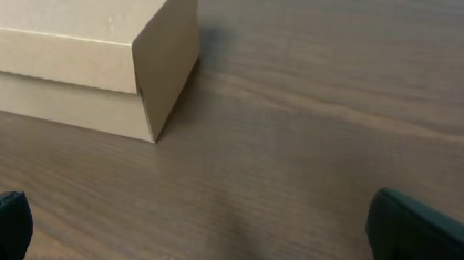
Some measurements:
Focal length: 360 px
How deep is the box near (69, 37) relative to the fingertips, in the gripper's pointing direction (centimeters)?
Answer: 16.9 cm
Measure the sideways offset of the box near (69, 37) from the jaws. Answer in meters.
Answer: 0.089 m left
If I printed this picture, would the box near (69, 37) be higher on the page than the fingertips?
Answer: yes
